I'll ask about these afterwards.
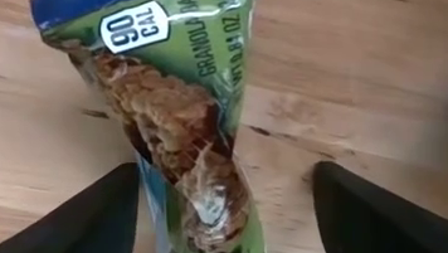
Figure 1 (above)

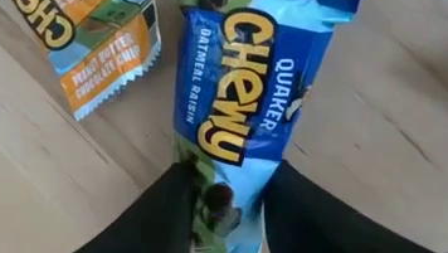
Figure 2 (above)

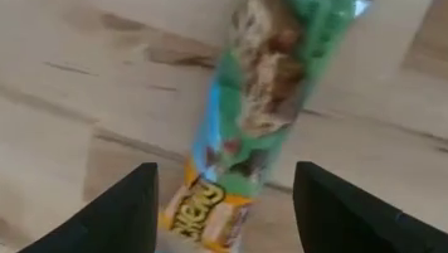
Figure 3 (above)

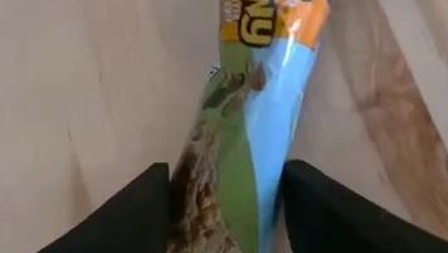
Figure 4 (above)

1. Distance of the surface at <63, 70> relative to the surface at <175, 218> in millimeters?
I'd say 61 mm.
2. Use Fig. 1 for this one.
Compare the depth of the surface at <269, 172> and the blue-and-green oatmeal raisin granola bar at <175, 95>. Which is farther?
The surface at <269, 172> is further away.
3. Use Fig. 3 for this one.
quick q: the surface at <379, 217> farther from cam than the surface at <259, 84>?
Nope.
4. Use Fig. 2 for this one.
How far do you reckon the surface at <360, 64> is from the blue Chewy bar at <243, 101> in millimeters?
Approximately 26 mm.
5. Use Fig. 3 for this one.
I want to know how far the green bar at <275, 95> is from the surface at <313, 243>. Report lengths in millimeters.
The distance is about 53 mm.
